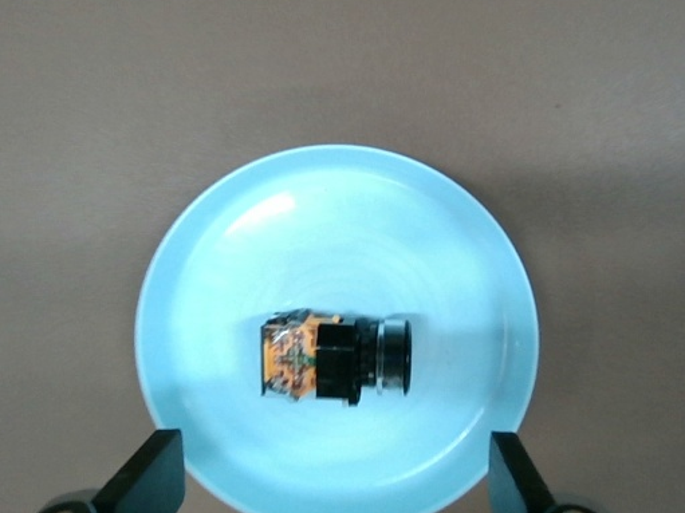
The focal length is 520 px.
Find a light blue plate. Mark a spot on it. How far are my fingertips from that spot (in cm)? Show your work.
Where the fingertips would meet: pixel (336, 460), depth ~ 16.4 cm
Light blue plate: pixel (333, 228), depth ~ 24.4 cm
Ahead = object depth - fingertip depth = 24.4 - 16.4 = 8.0 cm
Right of the fingertips ~ -0.6 cm
Down from the fingertips ~ -7.9 cm
Total distance = sqrt(ahead**2 + right**2 + down**2) = sqrt(8.0**2 + (-0.6)**2 + (-7.9)**2) = 11.3 cm
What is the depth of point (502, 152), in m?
0.247
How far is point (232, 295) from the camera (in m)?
0.248
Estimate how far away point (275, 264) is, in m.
0.247
